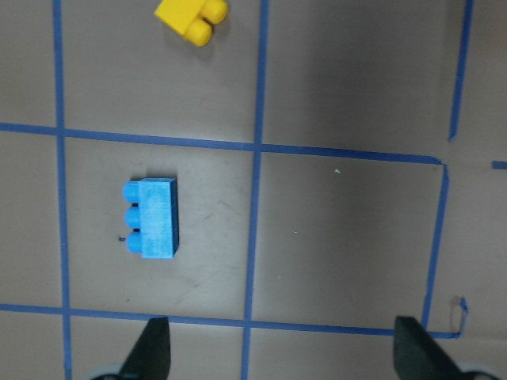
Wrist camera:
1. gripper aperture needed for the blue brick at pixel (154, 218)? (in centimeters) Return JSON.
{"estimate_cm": 6.2}
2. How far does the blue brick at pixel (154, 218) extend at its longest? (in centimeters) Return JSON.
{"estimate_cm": 9.8}
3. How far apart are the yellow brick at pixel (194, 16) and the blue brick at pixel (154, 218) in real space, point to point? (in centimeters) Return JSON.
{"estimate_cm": 23.1}
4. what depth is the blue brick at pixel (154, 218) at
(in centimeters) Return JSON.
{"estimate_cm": 43.5}
